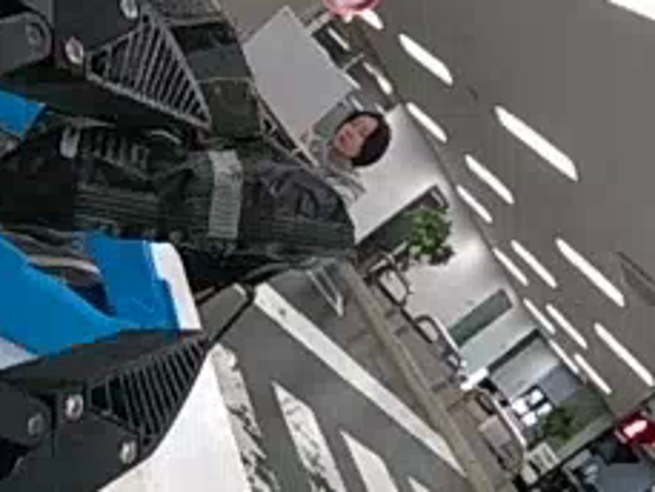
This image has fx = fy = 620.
Which sits further from the lens, the surface at [644, 407] or the surface at [444, 178]?
Answer: The surface at [444, 178]
How far off is the surface at [287, 92] from whoever took this picture? A rough figure will do.
Answer: Approx. 1.9 m
Is the surface at [281, 456] in front of the surface at [527, 230], as seen from the camera?
Answer: Yes
Camera distance of the surface at [264, 407]? A rough figure will do.
Answer: Approx. 3.1 m
Depth estimate for the surface at [293, 92], please. A rough figure will do.
Answer: Approx. 1.9 m
The surface at [293, 92] and the surface at [644, 407]: distance? A rough figure will do.
Answer: Approx. 6.4 m
